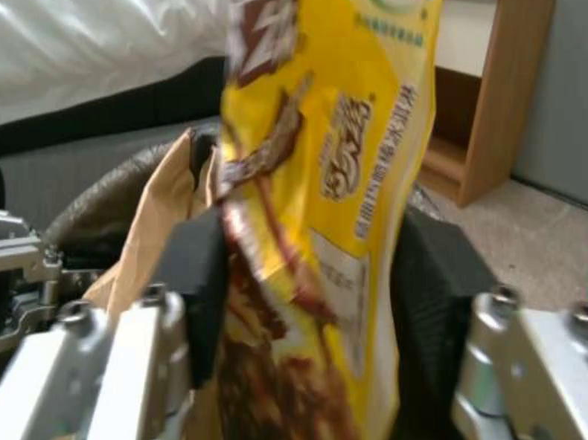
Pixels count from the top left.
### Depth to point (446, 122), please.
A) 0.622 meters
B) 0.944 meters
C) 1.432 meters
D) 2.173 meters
C

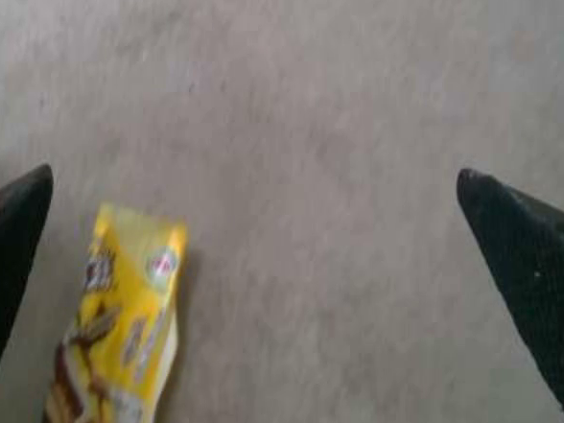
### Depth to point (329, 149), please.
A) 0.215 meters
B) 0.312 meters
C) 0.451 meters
C

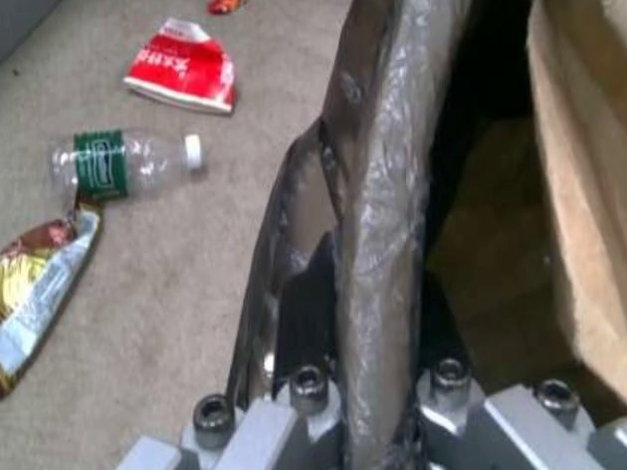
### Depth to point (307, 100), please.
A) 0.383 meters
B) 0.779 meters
B

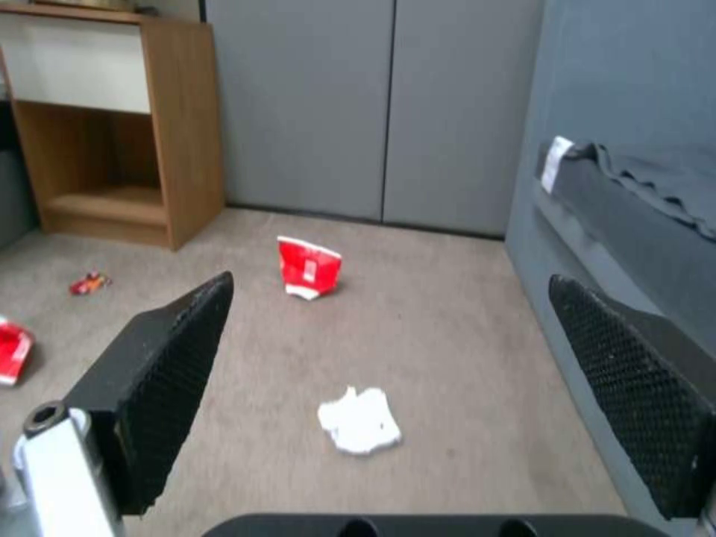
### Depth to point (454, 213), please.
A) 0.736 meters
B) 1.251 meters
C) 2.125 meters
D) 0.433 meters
B

